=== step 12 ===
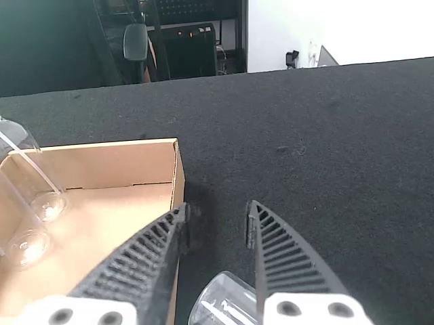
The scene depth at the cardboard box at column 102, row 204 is 28.4 cm.
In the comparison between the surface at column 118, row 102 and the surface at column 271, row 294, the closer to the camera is the surface at column 271, row 294.
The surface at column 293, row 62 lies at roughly 160.1 cm from the camera.
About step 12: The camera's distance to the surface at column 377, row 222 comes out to 24.3 cm.
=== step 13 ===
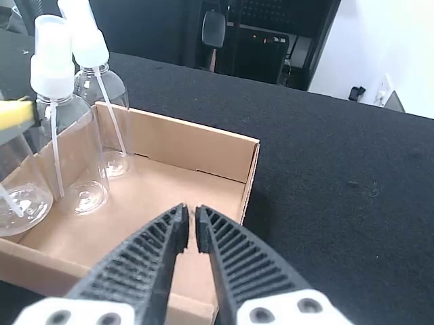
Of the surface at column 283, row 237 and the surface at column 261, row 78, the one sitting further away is the surface at column 261, row 78.
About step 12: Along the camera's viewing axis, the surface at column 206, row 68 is 168.9 cm out.
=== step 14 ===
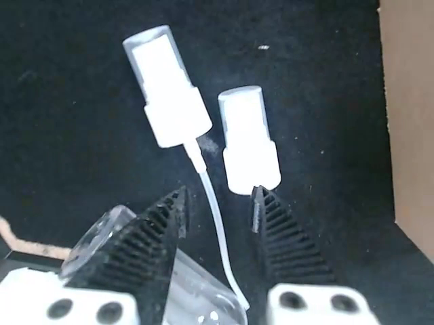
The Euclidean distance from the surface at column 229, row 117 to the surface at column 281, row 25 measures 4.1 cm.
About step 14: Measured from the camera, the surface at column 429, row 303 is 18.9 cm away.
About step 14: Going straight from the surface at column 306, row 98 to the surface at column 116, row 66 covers 8.1 cm.
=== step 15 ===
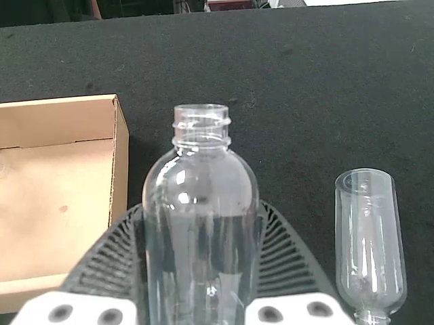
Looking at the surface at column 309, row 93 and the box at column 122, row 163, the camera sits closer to the box at column 122, row 163.
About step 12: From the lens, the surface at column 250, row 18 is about 166.4 cm away.
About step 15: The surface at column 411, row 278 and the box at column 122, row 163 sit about 22.4 cm from each other.
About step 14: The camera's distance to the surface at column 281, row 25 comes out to 12.1 cm.
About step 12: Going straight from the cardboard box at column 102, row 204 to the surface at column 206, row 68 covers 150.7 cm.
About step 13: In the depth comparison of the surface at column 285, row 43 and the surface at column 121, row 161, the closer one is the surface at column 121, row 161.
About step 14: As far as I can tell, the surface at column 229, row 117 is 13.3 cm from the camera.
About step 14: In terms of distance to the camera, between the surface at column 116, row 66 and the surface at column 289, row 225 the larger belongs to the surface at column 116, row 66.
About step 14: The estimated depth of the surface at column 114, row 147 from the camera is 13.8 cm.
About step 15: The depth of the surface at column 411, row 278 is 21.2 cm.
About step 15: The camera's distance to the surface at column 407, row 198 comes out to 24.3 cm.
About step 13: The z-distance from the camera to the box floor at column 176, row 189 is 27.4 cm.
